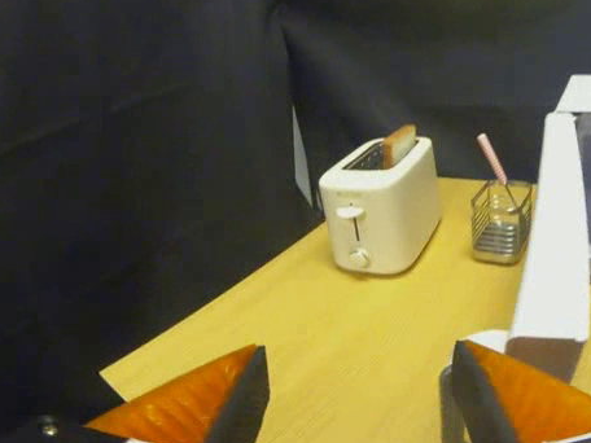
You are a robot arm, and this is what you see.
- Can you tell how much farther the camera is from the white toaster @ (x=380, y=211) than from the wooden table @ (x=363, y=426), in cm? Reply in plain English.
- The white toaster @ (x=380, y=211) sits 17.1 cm further back.
- Please compute the straight-line distance between the white toaster @ (x=380, y=211) and the wooden table @ (x=363, y=426). Use cm. Reply in plain English.
- I'd say 29.7 cm.
- depth from camera for the point at (x=386, y=328)
Use cm. Reply in plain English.
- Its depth is about 48.3 cm.
- Give the depth of the point at (x=513, y=419) relative to the camera. Use cm. Reply in plain English.
- Roughly 8.9 cm.
- Figure out whether the point at (x=452, y=21) or the point at (x=337, y=0) is nearer the camera. Reply in plain English.
- The point at (x=452, y=21) is nearer.
- In terms of depth, which comes first from the camera: the point at (x=336, y=272) or the point at (x=210, y=406)? Reply in plain English.
- The point at (x=210, y=406) is nearer.
- Report the depth value at the point at (x=46, y=99). Use cm. Reply in plain English.
- I'd say 63.9 cm.
- Straight-line distance, the point at (x=210, y=406) to the point at (x=336, y=272), in cm? Reply in plain English.
- approx 52.4 cm
